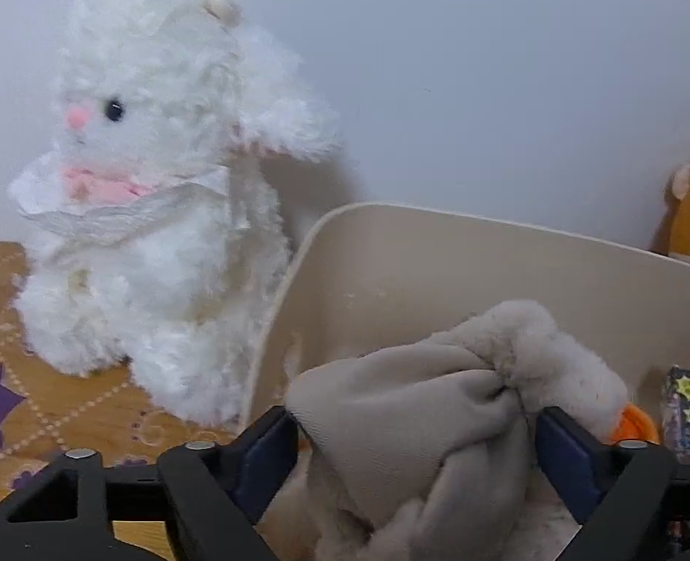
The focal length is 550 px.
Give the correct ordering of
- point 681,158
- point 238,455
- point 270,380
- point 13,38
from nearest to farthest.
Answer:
1. point 238,455
2. point 270,380
3. point 13,38
4. point 681,158

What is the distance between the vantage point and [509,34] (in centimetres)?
29.1

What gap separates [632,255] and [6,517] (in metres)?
0.30

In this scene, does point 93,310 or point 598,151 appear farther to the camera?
point 598,151

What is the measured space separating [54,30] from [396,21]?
0.21 meters

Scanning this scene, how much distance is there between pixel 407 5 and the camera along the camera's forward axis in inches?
11.05

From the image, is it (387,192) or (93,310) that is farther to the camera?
(387,192)

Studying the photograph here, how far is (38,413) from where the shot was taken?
0.973 feet

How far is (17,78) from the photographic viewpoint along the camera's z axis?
0.30 meters

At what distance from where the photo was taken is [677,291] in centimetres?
28.2

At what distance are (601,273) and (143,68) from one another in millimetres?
257

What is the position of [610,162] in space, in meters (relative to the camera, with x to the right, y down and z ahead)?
(0.187, -0.085, 0.352)

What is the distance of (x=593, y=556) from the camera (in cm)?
6.0

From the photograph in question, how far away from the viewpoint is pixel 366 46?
0.30m

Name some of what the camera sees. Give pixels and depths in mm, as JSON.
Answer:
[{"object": "cream bin", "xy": [494, 253], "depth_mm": 288}, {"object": "white plush lamb", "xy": [155, 187], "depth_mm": 228}, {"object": "grey-beige plush toy", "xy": [442, 416], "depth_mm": 126}]

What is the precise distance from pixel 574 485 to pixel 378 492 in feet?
0.15

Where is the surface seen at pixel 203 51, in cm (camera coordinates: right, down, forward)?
(-6.4, -9.8, 22.0)

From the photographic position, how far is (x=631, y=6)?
270mm
